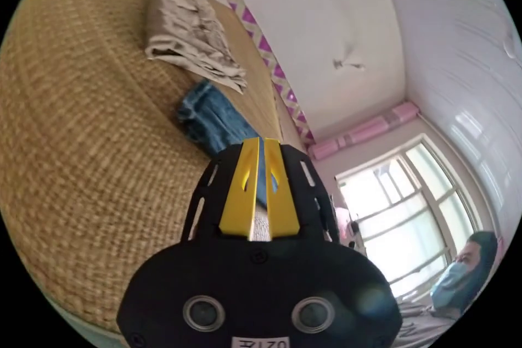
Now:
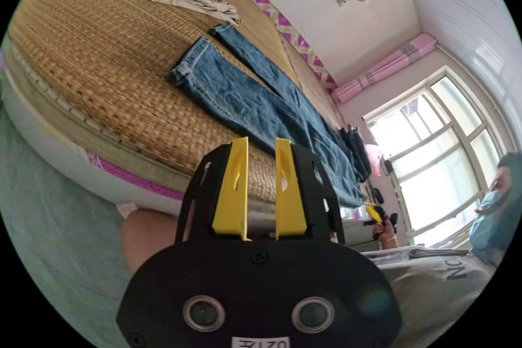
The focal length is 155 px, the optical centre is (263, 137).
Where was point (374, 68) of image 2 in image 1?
[353, 130]
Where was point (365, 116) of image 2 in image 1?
[337, 176]
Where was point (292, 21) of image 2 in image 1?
[287, 74]
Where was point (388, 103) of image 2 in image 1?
[362, 165]
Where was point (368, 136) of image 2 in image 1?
[338, 197]
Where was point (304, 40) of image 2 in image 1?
[294, 95]
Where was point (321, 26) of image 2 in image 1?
[313, 84]
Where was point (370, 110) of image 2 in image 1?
[344, 170]
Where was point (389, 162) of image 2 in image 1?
[356, 223]
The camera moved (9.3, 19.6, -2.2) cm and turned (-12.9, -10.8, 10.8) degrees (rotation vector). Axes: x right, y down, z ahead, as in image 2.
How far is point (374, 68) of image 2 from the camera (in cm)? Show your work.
Same point in image 1: (353, 130)
Lens distortion: too large to triangulate
Estimated depth: about 216.4 cm
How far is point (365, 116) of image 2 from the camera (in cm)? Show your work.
Same point in image 1: (337, 176)
Lens distortion: too large to triangulate
Estimated depth: about 224.7 cm
